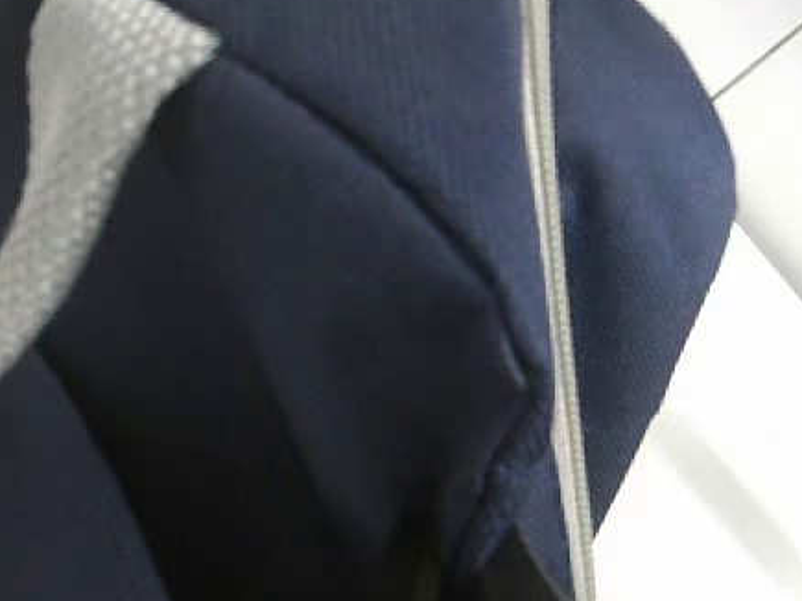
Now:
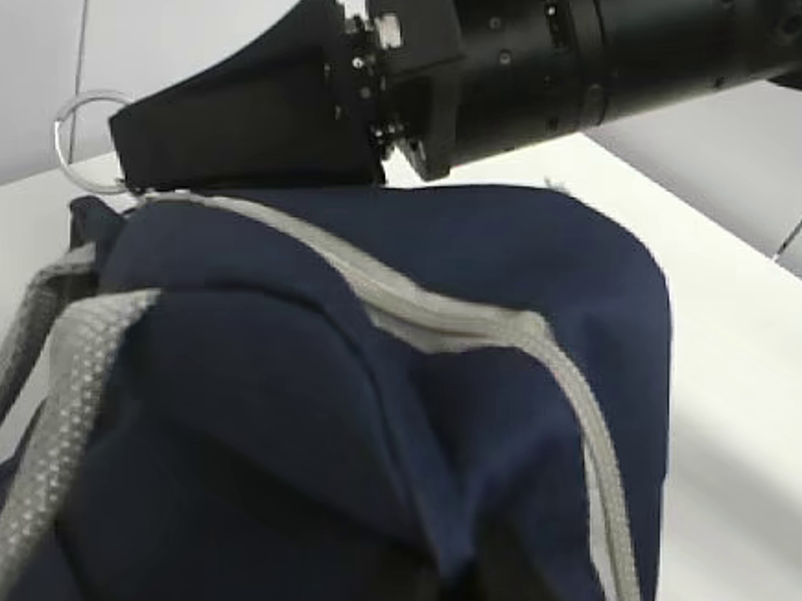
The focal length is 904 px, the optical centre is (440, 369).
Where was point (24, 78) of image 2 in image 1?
out of view
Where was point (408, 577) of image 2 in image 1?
on the gripper
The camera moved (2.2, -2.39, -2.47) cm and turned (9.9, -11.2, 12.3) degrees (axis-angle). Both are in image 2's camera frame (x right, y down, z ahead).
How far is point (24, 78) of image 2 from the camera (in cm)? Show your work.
In image 1: out of view, so can't triangulate
Depth by eye ≈ 47.7 cm
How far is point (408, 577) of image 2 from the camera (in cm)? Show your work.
In image 1: it moves with the camera, so can't triangulate
Depth by eye ≈ 9.8 cm
